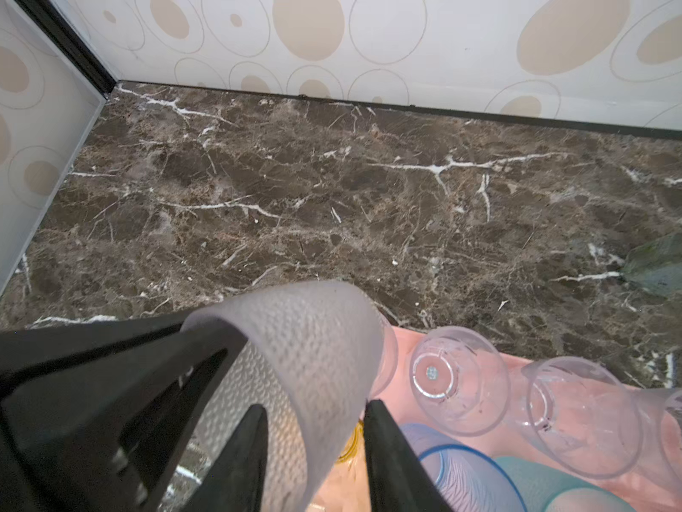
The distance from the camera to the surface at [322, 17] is 0.399 meters.
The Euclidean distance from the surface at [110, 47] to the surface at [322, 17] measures 0.403 meters.
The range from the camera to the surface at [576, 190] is 0.419 meters.
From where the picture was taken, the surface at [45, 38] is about 0.443 meters away.
